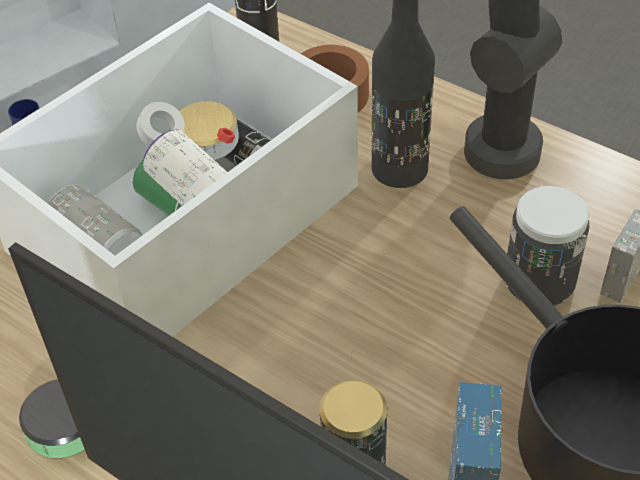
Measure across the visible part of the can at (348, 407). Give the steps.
Actual size ~ 6.9 cm
Opposite edges: (326, 393), (386, 430)
Size in the image = sqrt((386 - 326)**2 + (430 - 393)**2) = 70 px
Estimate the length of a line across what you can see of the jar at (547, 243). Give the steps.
Actual size ~ 8.3 cm
Opposite edges: (510, 235), (583, 252)
Size in the image = sqrt((583 - 510)**2 + (252 - 235)**2) = 75 px
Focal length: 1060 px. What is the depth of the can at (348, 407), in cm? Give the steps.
Distance = focal length * actual size / size in the image = 1060 * 6.9 / 70 = 104.5 cm
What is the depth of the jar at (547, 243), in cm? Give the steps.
Distance = focal length * actual size / size in the image = 1060 * 8.3 / 75 = 117.3 cm
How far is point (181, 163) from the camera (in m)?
1.251
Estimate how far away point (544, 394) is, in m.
1.169
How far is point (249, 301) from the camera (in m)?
1.275
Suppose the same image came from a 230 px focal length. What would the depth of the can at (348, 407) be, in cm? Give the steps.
Distance = focal length * actual size / size in the image = 230 * 6.9 / 70 = 22.7 cm
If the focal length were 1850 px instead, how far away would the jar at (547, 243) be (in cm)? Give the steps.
Distance = focal length * actual size / size in the image = 1850 * 8.3 / 75 = 204.7 cm
